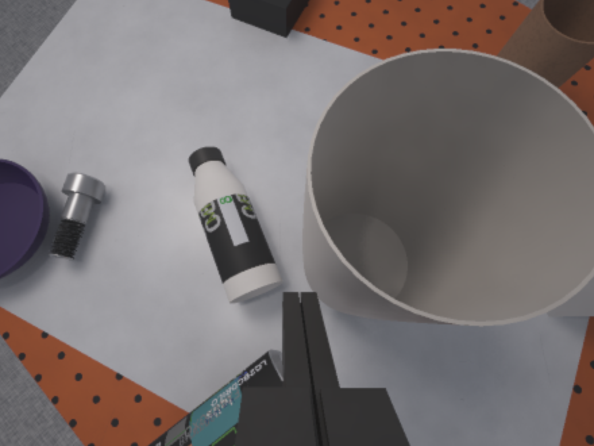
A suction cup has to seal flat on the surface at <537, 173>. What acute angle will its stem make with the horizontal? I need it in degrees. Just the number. 1
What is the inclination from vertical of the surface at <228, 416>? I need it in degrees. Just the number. 52
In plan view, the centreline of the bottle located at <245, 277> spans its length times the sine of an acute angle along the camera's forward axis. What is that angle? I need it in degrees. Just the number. 67
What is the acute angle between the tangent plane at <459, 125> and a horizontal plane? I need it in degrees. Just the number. 89
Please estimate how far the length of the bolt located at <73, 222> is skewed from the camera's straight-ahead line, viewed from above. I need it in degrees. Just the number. 6
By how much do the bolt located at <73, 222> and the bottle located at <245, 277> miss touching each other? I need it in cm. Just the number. 8.1
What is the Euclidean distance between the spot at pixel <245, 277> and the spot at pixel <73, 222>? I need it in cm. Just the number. 16.2
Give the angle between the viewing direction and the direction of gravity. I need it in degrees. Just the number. 18
